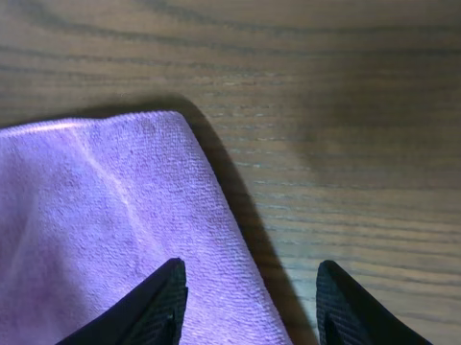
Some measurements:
[INFO] the purple cloth at 85,199 lateral displacement from the gripper axis: 10.3 cm to the left.
[INFO] the purple cloth at 85,199 forward offset from the jaw tips along the gripper's pointing direction: 9.6 cm.
